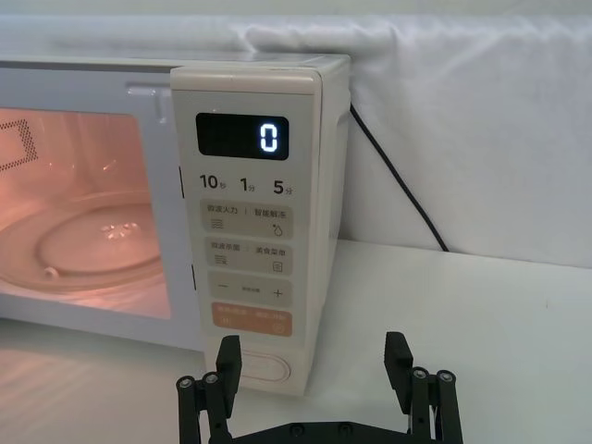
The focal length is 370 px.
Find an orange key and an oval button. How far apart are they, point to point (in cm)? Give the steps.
Orange key: pixel (251, 320), depth ≈ 25.9 cm
Oval button: pixel (261, 367), depth ≈ 28.0 cm
Gap in the image plane ≈ 4.2 cm
Depth gap = 28.0 − 25.9 = 2.1 cm
Total distance = √(gap in the image plane² + depth gap²) = √(4.2² + 2.1²) = 4.7 cm
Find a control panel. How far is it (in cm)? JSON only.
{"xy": [245, 213], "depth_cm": 22.2}
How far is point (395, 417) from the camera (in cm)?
29.3
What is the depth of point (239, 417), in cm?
29.1
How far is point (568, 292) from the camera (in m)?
0.439
